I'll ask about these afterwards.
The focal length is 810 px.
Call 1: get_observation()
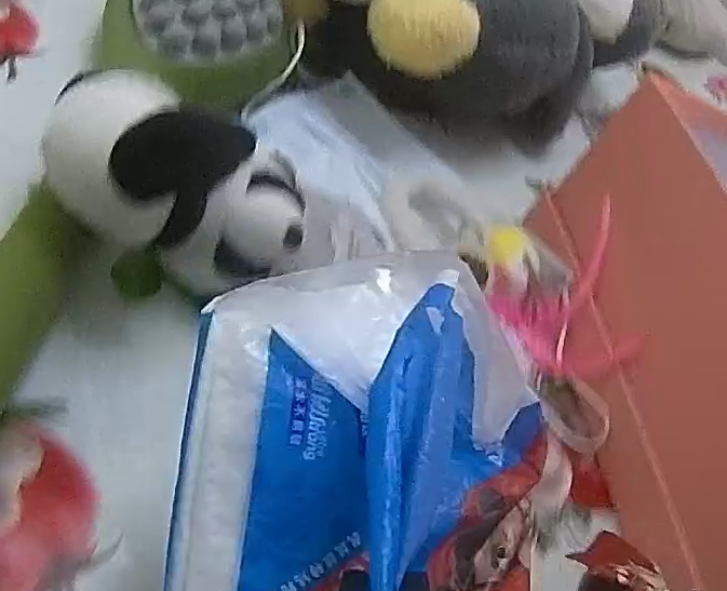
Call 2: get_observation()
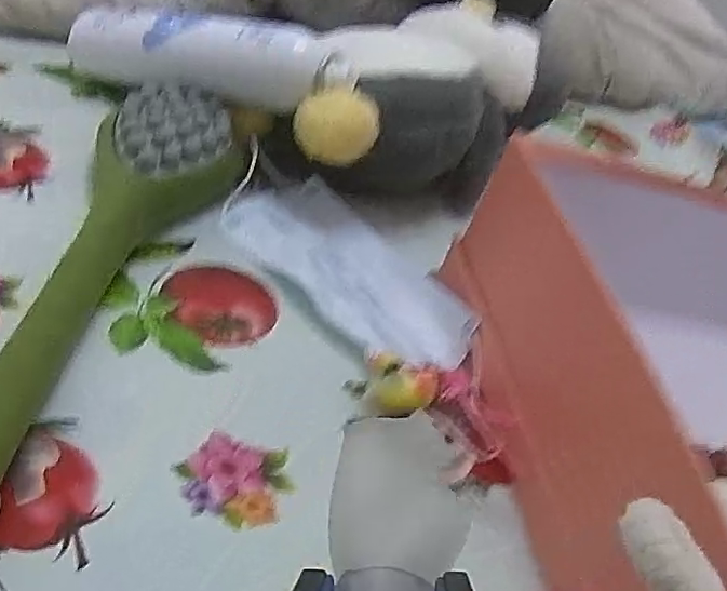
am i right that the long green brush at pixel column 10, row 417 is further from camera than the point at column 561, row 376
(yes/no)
no

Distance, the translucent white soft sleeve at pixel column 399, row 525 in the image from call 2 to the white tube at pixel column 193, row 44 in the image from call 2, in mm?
456 mm

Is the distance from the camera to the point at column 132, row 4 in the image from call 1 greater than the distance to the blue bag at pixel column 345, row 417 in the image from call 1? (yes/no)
yes

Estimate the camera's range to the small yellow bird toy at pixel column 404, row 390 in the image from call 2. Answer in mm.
424 mm

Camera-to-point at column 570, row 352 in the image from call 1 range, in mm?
380 mm

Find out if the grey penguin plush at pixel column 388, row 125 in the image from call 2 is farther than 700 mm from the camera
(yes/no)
no

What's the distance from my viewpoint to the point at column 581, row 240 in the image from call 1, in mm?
396 mm

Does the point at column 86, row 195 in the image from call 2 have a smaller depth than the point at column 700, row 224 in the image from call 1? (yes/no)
no

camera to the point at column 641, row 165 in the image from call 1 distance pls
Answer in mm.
365 mm

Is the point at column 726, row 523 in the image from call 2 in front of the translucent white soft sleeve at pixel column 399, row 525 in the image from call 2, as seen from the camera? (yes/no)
no

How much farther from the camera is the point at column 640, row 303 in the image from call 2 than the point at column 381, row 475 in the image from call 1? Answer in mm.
457 mm

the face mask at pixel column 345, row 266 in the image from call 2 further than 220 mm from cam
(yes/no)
yes

